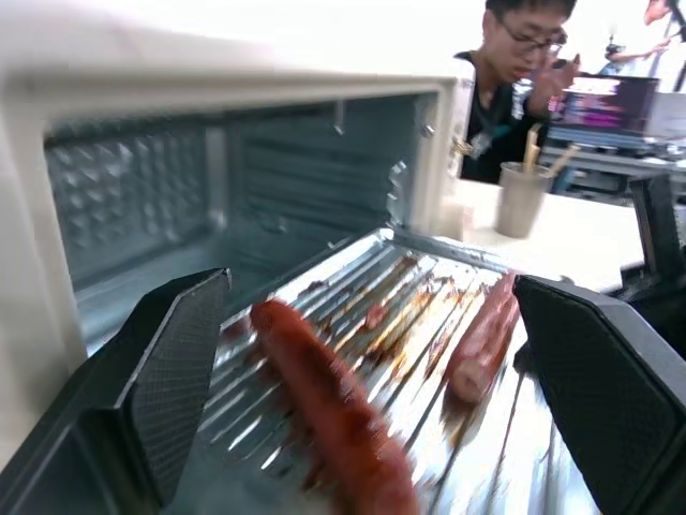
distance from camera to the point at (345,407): 16.5 centimetres.
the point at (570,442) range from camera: 7.8 centimetres.
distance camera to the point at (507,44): 86.9 centimetres.
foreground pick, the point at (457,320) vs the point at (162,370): The point at (162,370).
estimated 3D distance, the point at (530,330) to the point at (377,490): 7.9 centimetres.
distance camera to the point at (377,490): 13.8 centimetres.
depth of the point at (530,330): 9.7 centimetres.
